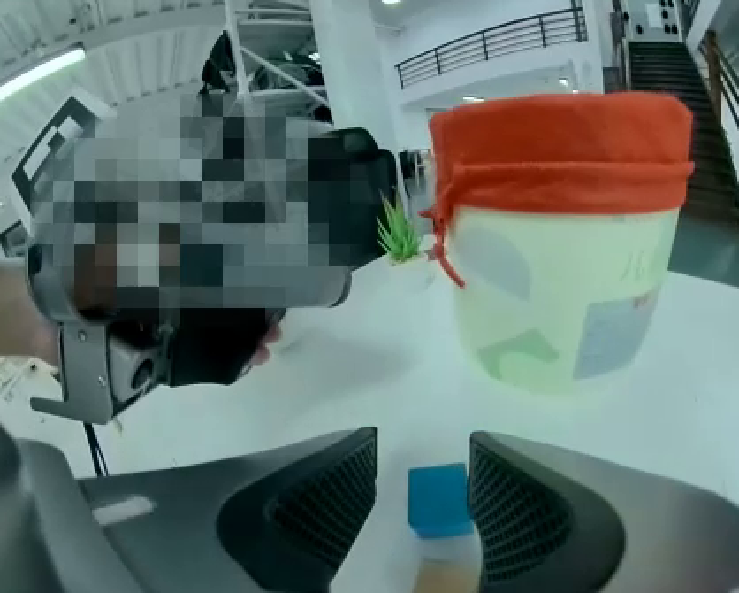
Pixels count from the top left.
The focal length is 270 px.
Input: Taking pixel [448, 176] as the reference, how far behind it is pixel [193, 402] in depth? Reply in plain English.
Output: 125 mm farther.
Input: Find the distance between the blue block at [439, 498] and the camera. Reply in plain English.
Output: 104 mm from the camera.
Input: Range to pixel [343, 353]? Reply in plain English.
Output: It's 279 mm away.
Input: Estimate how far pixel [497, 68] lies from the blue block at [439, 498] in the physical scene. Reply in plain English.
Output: 6184 mm or so.
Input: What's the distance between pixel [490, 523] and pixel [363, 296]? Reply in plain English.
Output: It comes to 320 mm.
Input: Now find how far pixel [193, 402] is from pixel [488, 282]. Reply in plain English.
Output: Approximately 322 mm.
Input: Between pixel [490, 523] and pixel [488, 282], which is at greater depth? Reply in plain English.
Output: Pixel [488, 282] is further away.
